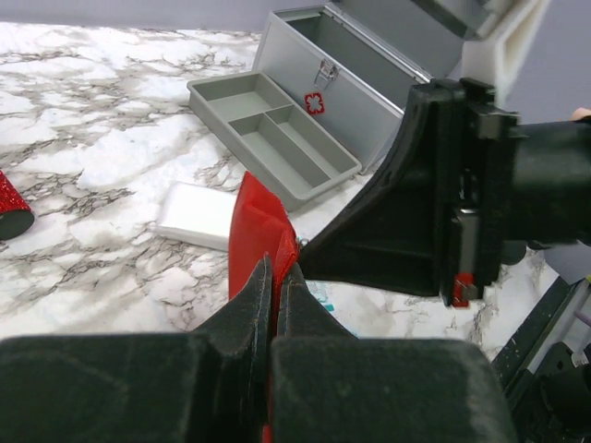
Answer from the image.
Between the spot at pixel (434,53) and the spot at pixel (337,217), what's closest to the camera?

the spot at pixel (337,217)

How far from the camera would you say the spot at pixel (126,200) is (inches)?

approximately 15.1 in

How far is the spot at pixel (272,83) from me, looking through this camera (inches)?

approximately 22.3 in

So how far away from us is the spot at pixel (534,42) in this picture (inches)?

approximately 23.0 in

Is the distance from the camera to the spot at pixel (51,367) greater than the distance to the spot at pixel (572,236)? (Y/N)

N

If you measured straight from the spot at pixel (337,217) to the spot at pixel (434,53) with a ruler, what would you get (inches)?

approximately 20.6 in

